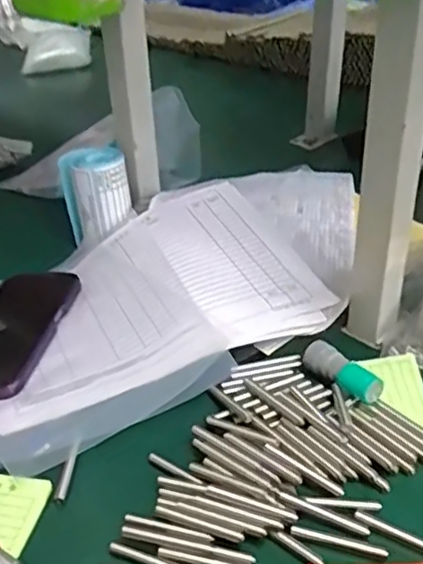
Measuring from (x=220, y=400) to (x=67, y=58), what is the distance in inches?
40.09

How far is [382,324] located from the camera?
0.541m

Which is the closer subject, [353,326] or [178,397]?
[178,397]

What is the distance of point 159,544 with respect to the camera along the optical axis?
0.389m

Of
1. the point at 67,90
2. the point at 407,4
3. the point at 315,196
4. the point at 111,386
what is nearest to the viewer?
the point at 407,4

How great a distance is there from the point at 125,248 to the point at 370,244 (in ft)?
0.837

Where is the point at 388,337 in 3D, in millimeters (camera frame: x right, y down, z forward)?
(148, 47, 547)

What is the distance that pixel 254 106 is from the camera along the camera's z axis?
1211 millimetres

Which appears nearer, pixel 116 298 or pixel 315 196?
pixel 116 298

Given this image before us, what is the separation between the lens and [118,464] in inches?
17.52

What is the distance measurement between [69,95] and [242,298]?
3.141 ft

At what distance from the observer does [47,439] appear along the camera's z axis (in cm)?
46.9

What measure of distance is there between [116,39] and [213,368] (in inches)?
13.16

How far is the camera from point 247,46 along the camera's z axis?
4.184ft

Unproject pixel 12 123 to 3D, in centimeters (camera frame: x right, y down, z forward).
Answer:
(-41.2, -32.7, 137.6)

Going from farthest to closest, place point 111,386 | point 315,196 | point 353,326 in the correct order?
point 315,196, point 353,326, point 111,386

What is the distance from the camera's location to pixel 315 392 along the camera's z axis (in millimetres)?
494

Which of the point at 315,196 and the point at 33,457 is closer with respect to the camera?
the point at 33,457

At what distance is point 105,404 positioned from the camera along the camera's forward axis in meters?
0.488

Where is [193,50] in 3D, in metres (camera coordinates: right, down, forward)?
(-0.038, -0.476, 1.388)

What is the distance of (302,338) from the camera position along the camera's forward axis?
1.781 ft

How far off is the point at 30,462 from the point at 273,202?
14.61 inches

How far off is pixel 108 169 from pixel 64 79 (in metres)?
0.787
